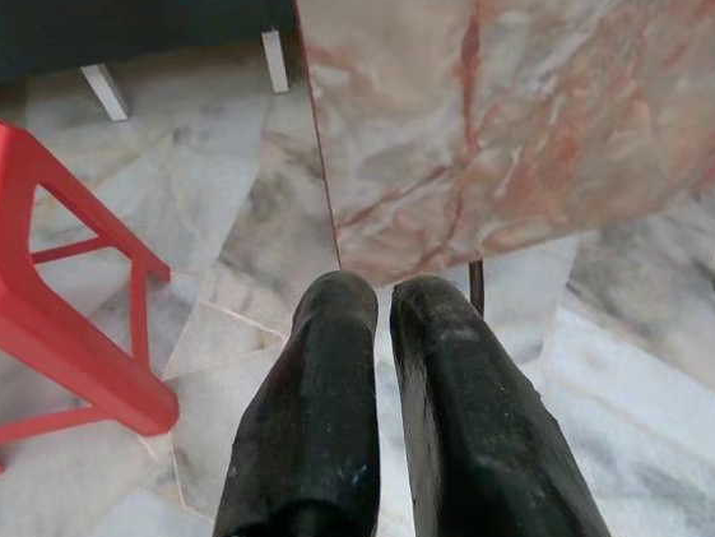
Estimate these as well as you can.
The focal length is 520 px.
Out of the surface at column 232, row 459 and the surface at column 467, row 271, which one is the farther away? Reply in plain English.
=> The surface at column 467, row 271 is deeper.
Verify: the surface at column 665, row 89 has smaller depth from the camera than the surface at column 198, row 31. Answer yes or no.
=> Yes.
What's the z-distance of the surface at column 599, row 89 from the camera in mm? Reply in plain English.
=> Looks like 507 millimeters.
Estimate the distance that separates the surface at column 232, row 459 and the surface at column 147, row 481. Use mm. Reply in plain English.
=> It comes to 849 millimeters.
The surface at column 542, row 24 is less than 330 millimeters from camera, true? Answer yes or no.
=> No.
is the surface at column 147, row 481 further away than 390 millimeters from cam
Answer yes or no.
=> Yes.
